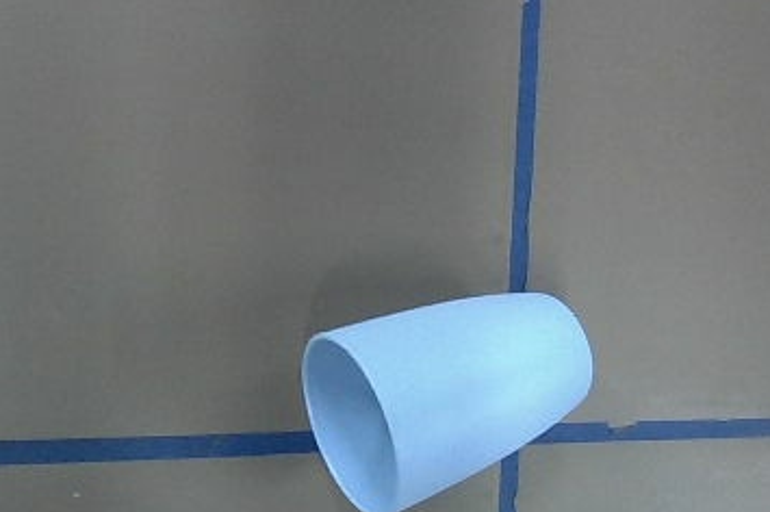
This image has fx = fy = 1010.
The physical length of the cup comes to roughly 12.1 centimeters.
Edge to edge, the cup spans 6.7 centimeters.
